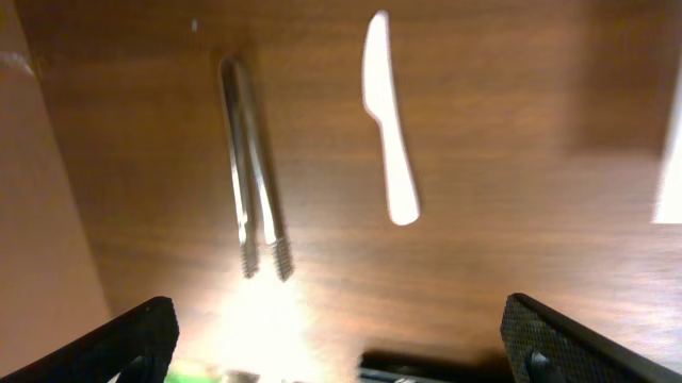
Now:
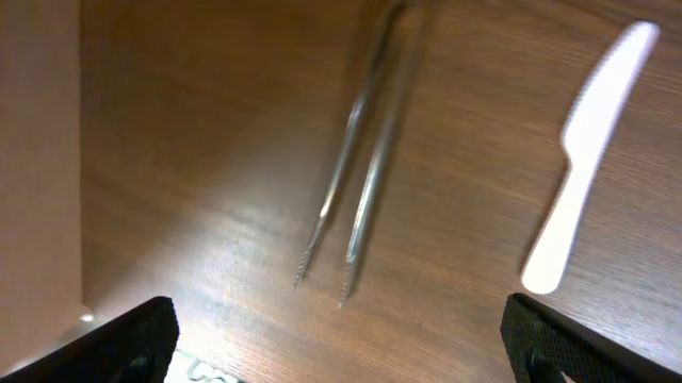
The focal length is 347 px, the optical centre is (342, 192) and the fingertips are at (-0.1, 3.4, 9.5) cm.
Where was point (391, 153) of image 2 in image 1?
[268, 158]
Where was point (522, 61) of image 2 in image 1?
[320, 65]
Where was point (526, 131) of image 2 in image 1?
[344, 110]
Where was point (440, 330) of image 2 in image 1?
[362, 278]
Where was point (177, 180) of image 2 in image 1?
[149, 228]
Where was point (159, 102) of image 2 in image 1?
[120, 177]
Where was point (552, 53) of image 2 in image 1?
[335, 54]
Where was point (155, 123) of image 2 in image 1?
[122, 193]
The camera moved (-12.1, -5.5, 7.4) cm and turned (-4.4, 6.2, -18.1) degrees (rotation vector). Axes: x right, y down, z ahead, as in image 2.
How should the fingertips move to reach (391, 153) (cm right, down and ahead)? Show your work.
In image 1: (268, 158)
Lens distortion: small
With the camera's turn undone = (268, 158) rotated by (4.4, -6.2, 18.1) degrees = (246, 102)
Parallax in x = 246 - 391 = -145 px
Pixels from centre = 246 - 342 = -96 px
Depth = (focal length · move right - pixels from centre · move ahead) / parallax = (347 · (-12.1) - (-96) · 7.4) / (-145) = (-4198.7 - (-710.4)) / (-145) = -3488.3 / (-145) = 24.1 cm
Right of the camera = (x - centre x) · depth / focal length = (391 - 342) · 24.1 / 347 = 3.4 cm
Down from the camera = (y - centre y) · depth / focal length = (153 - 192) · 24.1 / 347 = -2.7 cm
From the fingertips = (right, down, depth) - fingertips = (3.4, -2.7, 24.1) - (-0.1, 3.4, 9.5) = (3.5, -6.1, 14.6) cm
Between the fingers? no
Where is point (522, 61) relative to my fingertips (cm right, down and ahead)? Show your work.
In image 1: (320, 65)
Lens distortion: small
With the camera's turn undone = (320, 65) rotated by (4.4, -6.2, 18.1) degrees = (328, 27)
Parallax in x = 328 - 522 = -194 px
Pixels from centre = 328 - 342 = -14 px
Depth = (focal length · move right - pixels from centre · move ahead) / parallax = (347 · (-12.1) - (-14) · 7.4) / (-194) = (-4198.7 - (-103.6)) / (-194) = -4095.1 / (-194) = 21.1 cm
Right of the camera ≈ 11.1 cm
Down from the camera ≈ -8.1 cm
From the fingertips = (right, down, depth) - fingertips = (11.1, -8.1, 21.1) - (-0.1, 3.4, 9.5) = (11.2, -11.5, 11.6) cm
Between the fingers? no
